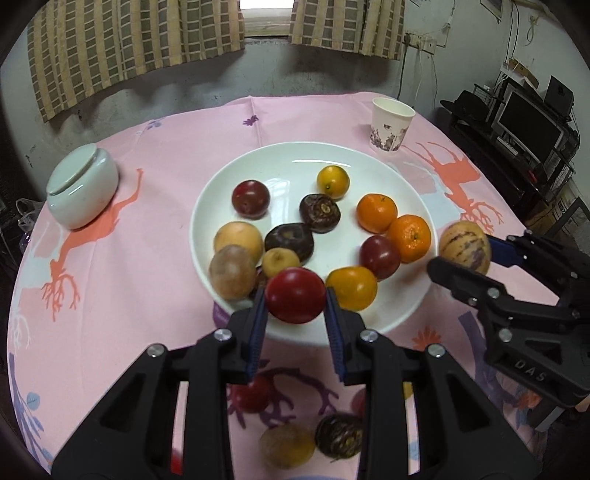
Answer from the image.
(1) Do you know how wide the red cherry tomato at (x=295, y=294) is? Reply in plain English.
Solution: I'd estimate 3.0 cm.
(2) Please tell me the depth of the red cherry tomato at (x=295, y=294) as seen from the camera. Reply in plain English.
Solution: Estimated at 10.4 cm.
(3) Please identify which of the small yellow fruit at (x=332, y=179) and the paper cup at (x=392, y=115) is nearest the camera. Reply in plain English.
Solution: Closer: the small yellow fruit
